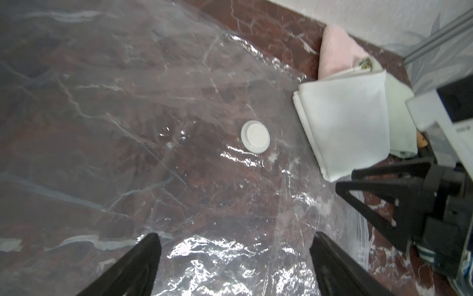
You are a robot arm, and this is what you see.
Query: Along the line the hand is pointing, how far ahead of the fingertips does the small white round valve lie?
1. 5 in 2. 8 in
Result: 2
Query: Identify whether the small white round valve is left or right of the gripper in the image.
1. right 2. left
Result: 1
